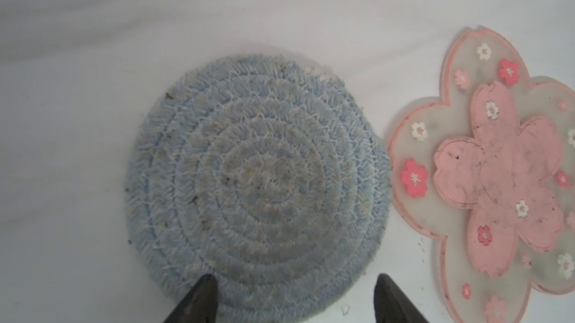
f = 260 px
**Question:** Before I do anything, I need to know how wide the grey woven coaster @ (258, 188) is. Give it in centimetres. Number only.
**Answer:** 11.2

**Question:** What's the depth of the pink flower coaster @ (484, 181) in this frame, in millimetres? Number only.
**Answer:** 143

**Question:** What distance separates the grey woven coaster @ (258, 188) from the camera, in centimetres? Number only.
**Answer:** 10.4

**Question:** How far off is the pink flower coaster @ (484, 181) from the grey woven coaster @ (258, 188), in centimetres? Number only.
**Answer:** 12.7

